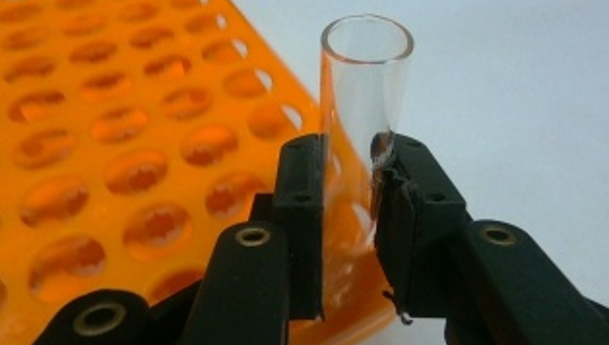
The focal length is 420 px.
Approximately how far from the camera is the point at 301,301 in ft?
0.273

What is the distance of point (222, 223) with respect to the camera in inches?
4.47

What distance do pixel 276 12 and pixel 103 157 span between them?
0.587 feet

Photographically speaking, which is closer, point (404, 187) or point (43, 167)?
point (404, 187)

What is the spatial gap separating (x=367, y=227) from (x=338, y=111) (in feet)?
0.094

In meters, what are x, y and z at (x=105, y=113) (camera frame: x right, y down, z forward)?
(-0.066, -0.020, 0.140)

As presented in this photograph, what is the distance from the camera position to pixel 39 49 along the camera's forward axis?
0.536ft

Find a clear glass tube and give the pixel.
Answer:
[361,128]

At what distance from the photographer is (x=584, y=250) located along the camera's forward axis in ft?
0.529

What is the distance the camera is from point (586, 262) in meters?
0.158

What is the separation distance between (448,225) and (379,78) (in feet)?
0.096

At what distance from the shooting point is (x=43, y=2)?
0.608 feet

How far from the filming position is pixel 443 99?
0.217 metres

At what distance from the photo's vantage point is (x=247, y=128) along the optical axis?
0.136m

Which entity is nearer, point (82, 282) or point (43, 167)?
point (82, 282)

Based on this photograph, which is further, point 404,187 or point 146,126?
point 146,126

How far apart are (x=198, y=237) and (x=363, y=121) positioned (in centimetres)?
5.8

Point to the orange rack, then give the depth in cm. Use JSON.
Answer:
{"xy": [82, 146], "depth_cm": 13.1}

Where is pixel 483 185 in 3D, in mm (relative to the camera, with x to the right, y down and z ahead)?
(78, 5, 181)
